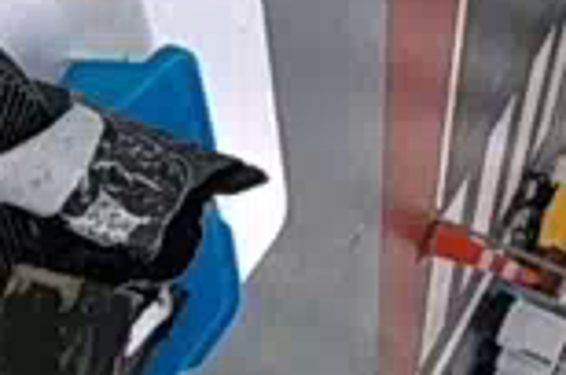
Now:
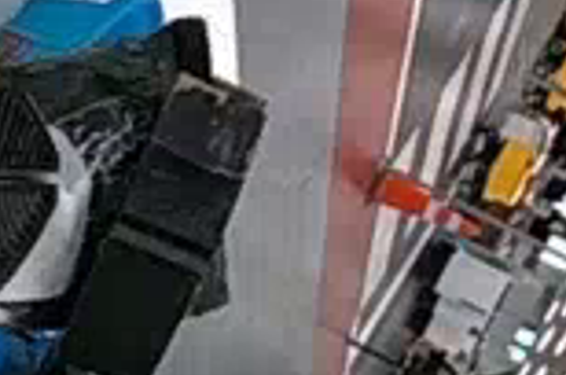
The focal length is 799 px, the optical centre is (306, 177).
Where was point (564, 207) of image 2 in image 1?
out of view
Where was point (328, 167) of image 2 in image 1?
[378, 226]
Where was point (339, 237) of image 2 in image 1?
[394, 295]
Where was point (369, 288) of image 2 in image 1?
[428, 343]
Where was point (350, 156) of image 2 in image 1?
[400, 212]
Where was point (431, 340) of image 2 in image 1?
out of view
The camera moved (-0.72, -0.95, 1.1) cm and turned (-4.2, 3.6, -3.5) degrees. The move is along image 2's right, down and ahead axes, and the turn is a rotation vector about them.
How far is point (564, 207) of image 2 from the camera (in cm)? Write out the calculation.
Same point in image 1: out of view, so can't triangulate
Depth: about 892.4 cm
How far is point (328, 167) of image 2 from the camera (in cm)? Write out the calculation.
Same point in image 1: (378, 226)
Lens distortion: small
Without the rotation = (378, 226) rotated by (4.2, -3.6, 3.5) degrees = (326, 170)
Disparity in y = 170 - 167 = 3 px, too small to triangulate
Depth: about 415.7 cm
